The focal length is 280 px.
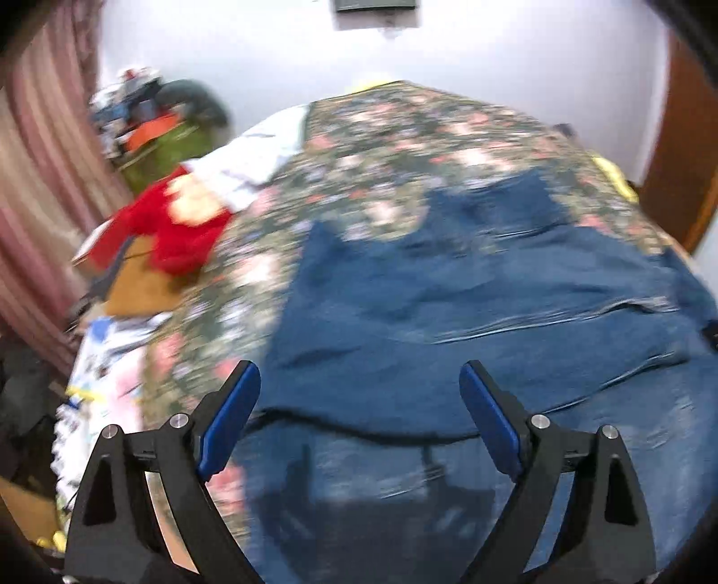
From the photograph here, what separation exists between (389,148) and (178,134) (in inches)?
50.57

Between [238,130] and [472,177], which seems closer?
[472,177]

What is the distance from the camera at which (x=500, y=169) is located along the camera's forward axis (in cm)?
36.5

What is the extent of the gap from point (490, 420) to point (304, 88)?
1.624m

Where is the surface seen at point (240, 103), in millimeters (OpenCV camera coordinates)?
(-691, -1069, 1217)

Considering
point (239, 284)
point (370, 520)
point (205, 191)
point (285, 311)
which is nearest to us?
point (370, 520)

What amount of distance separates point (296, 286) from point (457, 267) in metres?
0.185

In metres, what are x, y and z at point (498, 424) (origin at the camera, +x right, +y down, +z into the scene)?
(0.044, 0.043, 0.072)

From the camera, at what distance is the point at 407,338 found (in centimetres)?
26.4

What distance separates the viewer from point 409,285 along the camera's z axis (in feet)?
0.974

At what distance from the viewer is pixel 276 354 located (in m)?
0.231

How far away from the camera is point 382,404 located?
21.3 centimetres

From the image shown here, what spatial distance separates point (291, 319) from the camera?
24.5cm

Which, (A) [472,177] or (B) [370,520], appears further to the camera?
(A) [472,177]

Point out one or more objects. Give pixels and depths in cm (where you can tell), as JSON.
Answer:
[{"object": "floral bedspread", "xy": [404, 135], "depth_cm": 53.9}, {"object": "red plush toy", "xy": [180, 234], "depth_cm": 39.3}, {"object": "striped curtain", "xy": [36, 180]}, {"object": "blue denim jacket", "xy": [449, 315], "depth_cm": 27.5}]

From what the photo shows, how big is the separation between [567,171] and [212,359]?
58.4 centimetres

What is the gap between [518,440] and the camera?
6.1 cm

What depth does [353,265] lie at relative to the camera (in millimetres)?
305
